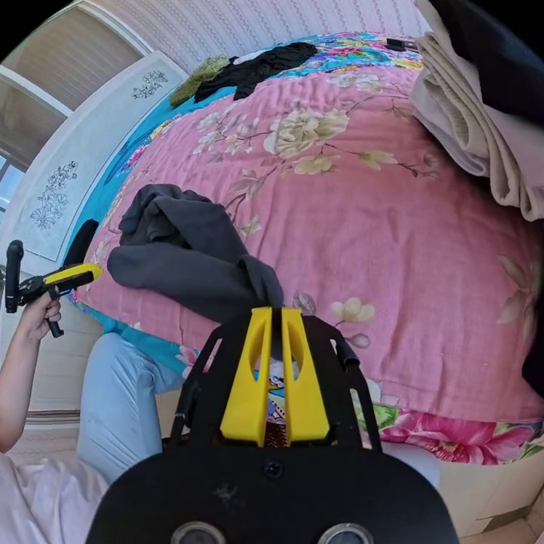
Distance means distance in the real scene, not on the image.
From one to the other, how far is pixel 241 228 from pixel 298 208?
88 mm

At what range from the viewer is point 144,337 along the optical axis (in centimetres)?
36.2

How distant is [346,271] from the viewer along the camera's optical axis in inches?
8.39

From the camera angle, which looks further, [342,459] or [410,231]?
[410,231]

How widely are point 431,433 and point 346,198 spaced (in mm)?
299

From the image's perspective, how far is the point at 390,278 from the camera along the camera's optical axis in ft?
0.63

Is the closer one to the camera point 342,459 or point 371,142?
point 342,459

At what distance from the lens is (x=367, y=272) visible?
0.669ft

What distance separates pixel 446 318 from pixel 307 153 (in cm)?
31.1

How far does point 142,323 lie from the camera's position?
1.112 feet

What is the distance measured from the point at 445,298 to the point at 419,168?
18.5 centimetres

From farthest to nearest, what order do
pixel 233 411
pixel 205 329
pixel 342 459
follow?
pixel 205 329, pixel 233 411, pixel 342 459

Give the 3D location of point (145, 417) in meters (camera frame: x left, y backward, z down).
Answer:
(0.274, -0.305, 0.291)

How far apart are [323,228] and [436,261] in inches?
5.36

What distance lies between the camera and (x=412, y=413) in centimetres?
14.8

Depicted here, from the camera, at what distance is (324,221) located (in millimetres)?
248

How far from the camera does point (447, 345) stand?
0.15 meters

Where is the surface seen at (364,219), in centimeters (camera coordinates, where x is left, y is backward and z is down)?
(-10.8, -22.6, -6.5)

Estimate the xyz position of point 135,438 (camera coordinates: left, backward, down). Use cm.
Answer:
(26.8, -24.8, 30.1)

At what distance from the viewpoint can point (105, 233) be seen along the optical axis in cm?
54.5

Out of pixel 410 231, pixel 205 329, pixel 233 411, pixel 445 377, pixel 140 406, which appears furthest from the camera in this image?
pixel 140 406

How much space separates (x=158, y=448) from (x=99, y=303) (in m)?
0.41

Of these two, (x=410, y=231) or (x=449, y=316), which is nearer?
(x=449, y=316)
